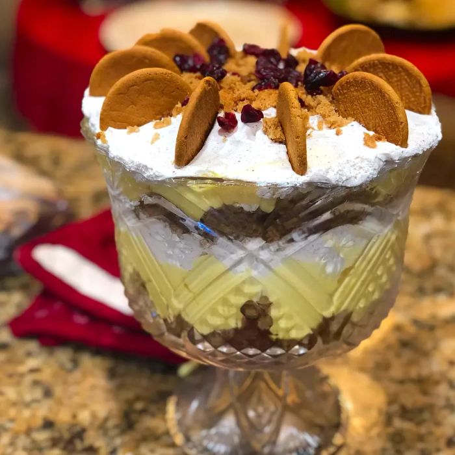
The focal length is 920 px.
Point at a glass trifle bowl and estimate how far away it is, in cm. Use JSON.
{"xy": [260, 216], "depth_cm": 48.3}
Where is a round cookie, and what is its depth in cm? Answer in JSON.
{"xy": [293, 127], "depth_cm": 47.4}
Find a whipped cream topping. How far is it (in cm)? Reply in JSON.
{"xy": [262, 150], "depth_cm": 49.0}
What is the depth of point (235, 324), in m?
0.52
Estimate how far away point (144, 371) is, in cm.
68.1
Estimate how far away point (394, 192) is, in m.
0.51
